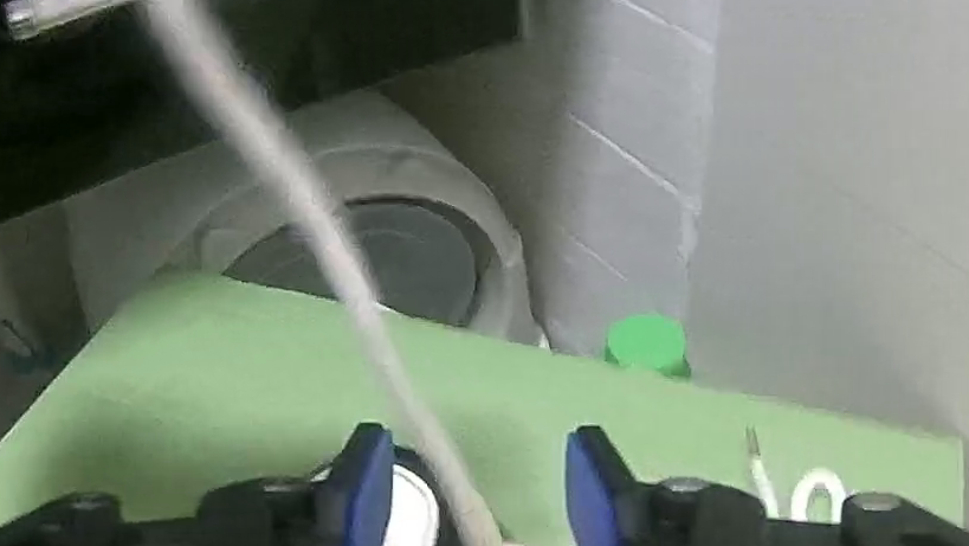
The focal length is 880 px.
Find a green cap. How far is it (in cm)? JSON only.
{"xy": [646, 342], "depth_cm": 49.8}
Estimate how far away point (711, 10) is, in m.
0.43
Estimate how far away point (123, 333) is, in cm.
46.4
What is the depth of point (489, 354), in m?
0.44
